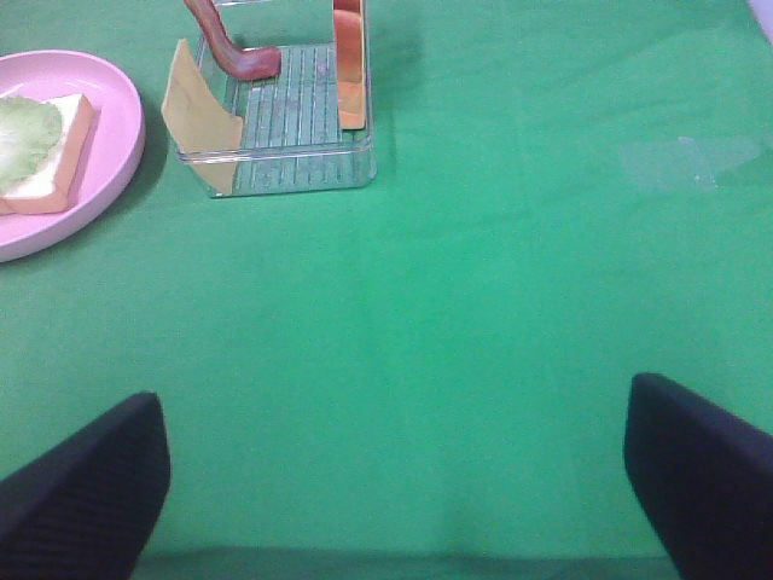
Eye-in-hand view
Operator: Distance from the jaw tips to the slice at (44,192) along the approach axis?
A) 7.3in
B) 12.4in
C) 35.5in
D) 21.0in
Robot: B
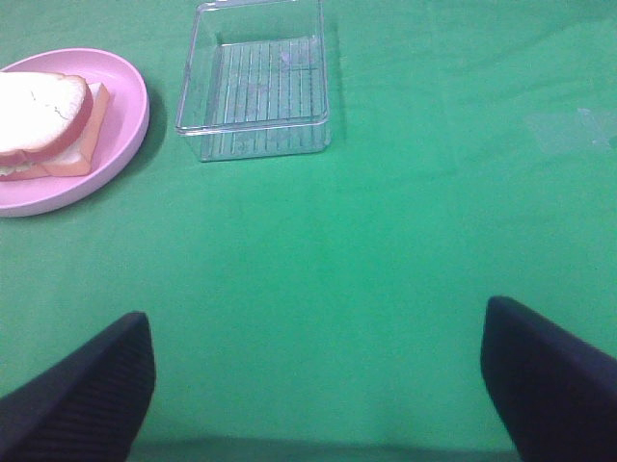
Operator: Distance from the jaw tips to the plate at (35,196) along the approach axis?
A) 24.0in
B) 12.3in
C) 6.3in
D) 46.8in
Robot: B
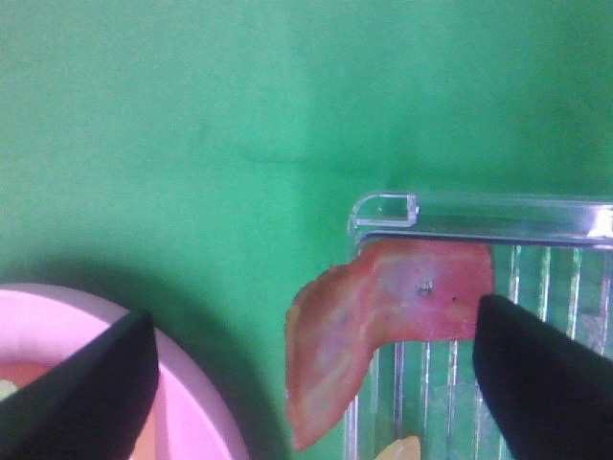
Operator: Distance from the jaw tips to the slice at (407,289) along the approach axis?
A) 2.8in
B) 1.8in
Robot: A
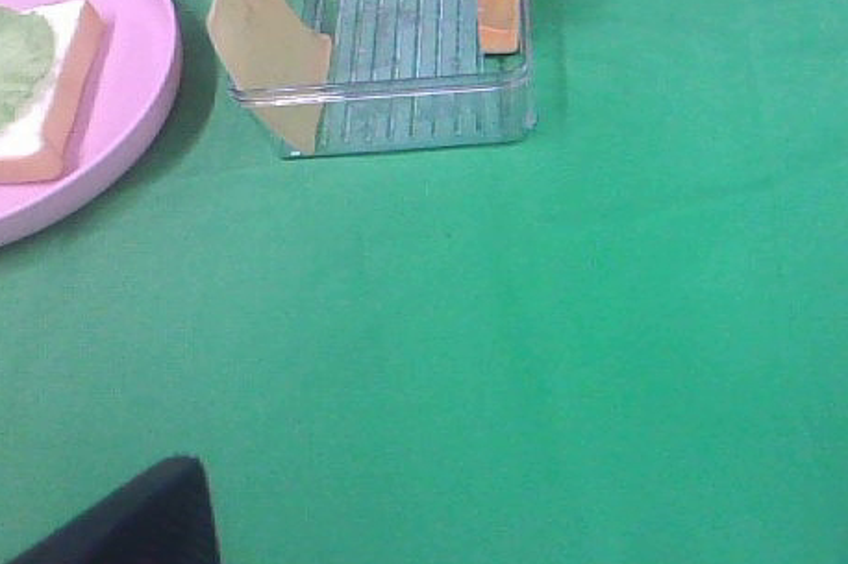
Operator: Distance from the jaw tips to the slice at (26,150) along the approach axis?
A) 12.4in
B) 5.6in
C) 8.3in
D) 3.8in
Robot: A
